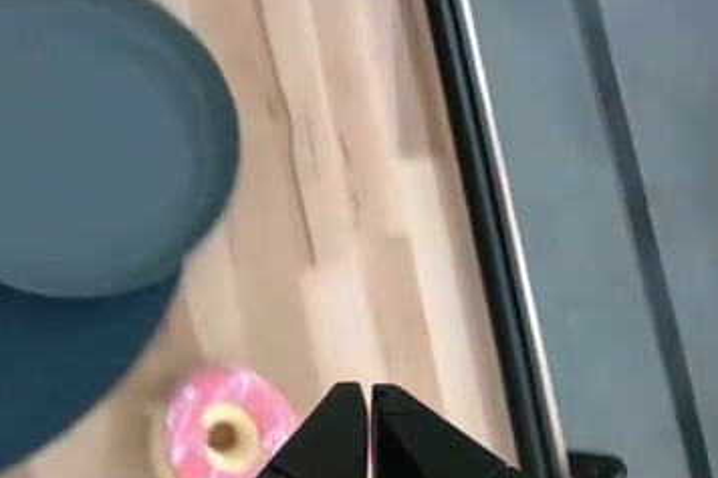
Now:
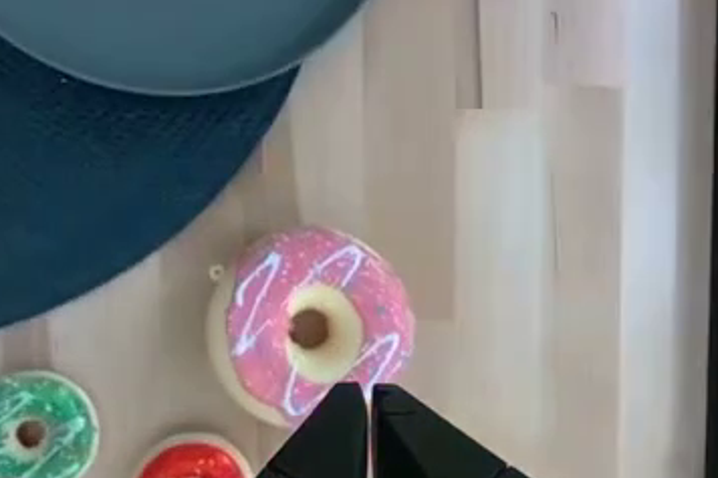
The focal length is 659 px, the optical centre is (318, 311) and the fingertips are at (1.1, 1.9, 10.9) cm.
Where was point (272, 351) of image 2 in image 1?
[197, 456]
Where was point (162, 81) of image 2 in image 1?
[90, 287]
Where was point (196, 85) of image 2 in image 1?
[114, 287]
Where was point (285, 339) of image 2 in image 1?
[205, 447]
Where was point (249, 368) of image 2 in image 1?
[183, 471]
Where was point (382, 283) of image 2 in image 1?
[266, 396]
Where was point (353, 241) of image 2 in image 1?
[243, 370]
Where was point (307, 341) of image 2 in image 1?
[221, 446]
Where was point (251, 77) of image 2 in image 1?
[150, 276]
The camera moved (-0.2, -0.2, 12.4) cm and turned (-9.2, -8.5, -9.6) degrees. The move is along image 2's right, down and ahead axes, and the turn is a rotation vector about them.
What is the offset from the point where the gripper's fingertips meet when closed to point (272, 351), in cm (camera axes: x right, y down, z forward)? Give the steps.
Match in image 1: (197, 456)
Lens distortion: small, but the shift is too small to rely on once the turn is undone
Depth ≈ 25.5 cm
Right of the camera = (x - centre x) * depth / focal length = (272 - 318) * 25.5 / 659 = -1.8 cm
Down from the camera = (y - centre y) * depth / focal length = (351 - 311) * 25.5 / 659 = 1.5 cm
From the fingertips = (right, down, depth) - fingertips = (-1.8, 1.5, 25.5) - (1.1, 1.9, 10.9) = (-2.9, -0.4, 14.6) cm
Between the fingers? no
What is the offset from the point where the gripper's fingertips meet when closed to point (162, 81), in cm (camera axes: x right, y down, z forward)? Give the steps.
Match in image 1: (90, 287)
Lens distortion: small
Corrected for the turn = (90, 287) rotated by (9.2, 8.5, 9.6) degrees = (206, 153)
Shift in y = 153 - 81 = 72 px
Pixels from centre = 153 - 311 = -158 px
Depth = (focal length * move down - pixels from centre * move ahead) / shift = (659 * (-0.2) - (-158) * 12.4) / 72 = (-131.8 - (-1959.2)) / 72 = 1827.4 / 72 = 25.4 cm
Right of the camera = (x - centre x) * depth / focal length = (162 - 318) * 25.4 / 659 = -6.0 cm
Down from the camera = (y - centre y) * depth / focal length = (81 - 311) * 25.4 / 659 = -8.9 cm
From the fingertips = (right, down, depth) - fingertips = (-6.0, -8.9, 25.4) - (1.1, 1.9, 10.9) = (-7.1, -10.8, 14.5) cm
Between the fingers? no
